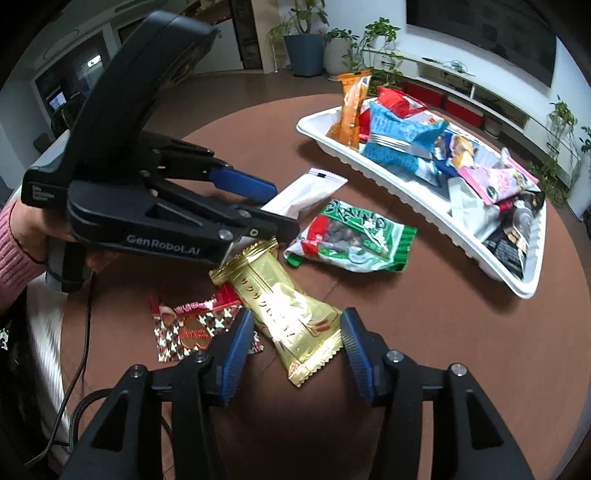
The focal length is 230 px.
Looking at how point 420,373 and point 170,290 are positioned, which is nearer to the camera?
point 420,373

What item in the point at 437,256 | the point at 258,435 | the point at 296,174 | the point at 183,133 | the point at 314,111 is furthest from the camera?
the point at 183,133

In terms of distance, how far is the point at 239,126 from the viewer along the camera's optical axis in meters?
0.293

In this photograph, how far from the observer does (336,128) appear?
0.636ft

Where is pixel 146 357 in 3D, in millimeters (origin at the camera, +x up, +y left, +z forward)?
(-73, 109, 127)

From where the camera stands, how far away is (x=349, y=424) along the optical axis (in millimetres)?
96

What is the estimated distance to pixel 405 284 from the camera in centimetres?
13.4

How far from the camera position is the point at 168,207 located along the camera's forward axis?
0.097 m

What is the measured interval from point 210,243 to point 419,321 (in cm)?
12.6

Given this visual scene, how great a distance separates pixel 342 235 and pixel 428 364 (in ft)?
0.319

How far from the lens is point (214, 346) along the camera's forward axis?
85mm

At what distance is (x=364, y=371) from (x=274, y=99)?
1.874 m

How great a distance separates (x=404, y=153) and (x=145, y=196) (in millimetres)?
187

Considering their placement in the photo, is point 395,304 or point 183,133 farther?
point 183,133

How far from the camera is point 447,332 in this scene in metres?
0.113

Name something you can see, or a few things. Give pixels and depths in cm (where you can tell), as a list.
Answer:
- black cable [78,373]
- pink sleeve [11,266]
- tray [391,181]: 14.4 cm
- gold packet [288,306]: 12.8 cm
- white packet [310,188]: 16.8 cm

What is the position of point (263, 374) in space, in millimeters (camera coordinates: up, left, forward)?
(-67, 19, 116)

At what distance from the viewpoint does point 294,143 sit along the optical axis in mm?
244
